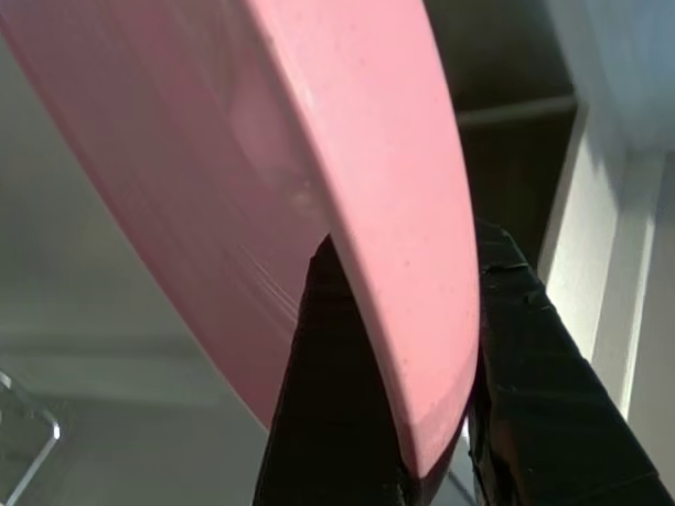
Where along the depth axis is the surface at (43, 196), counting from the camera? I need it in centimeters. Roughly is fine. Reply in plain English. The depth of the surface at (43, 196) is 51 cm.
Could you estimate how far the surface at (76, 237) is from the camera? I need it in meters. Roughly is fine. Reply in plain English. The surface at (76, 237) has a depth from the camera of 0.54 m.
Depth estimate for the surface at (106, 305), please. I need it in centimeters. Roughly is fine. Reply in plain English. The camera sees the surface at (106, 305) at a depth of 60 cm.
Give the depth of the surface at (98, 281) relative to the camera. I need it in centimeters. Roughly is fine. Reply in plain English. From the viewpoint of this photo, the surface at (98, 281) is 58 cm away.
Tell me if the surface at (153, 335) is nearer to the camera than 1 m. yes
